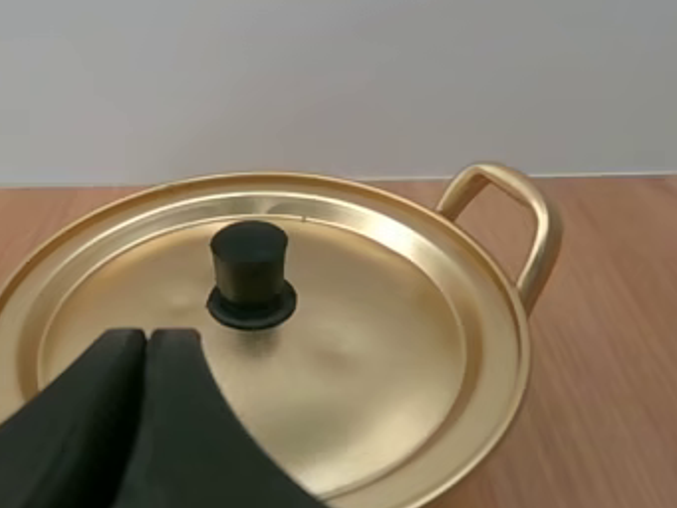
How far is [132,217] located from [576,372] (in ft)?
0.61

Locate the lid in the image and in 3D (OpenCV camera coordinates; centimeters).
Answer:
(380, 334), at (1.1, 2.2, 22.9)

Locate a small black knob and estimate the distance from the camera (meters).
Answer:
(251, 270), 0.218 meters

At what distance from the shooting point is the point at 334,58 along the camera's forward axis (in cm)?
40.6

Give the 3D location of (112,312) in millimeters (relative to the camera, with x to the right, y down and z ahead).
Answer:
(-73, 19, 246)

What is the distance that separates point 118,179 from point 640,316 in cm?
28.0

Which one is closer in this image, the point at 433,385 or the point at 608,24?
the point at 433,385

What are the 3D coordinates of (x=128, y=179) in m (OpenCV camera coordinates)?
(-0.124, -0.043, 0.443)

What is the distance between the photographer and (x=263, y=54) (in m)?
0.40

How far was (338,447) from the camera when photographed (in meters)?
0.19

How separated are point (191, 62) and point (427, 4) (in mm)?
127

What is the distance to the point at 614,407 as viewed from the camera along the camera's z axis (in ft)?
1.02

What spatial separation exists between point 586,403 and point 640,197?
162mm

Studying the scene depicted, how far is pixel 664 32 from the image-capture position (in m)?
0.41

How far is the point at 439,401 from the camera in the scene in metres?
0.21

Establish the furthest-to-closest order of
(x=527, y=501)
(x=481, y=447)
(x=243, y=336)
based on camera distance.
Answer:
1. (x=527, y=501)
2. (x=243, y=336)
3. (x=481, y=447)

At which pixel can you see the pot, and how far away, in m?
[459,435], 0.192 m

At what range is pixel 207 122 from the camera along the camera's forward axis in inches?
16.70

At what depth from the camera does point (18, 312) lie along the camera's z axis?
0.770 feet

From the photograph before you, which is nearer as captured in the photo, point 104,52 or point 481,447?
point 481,447
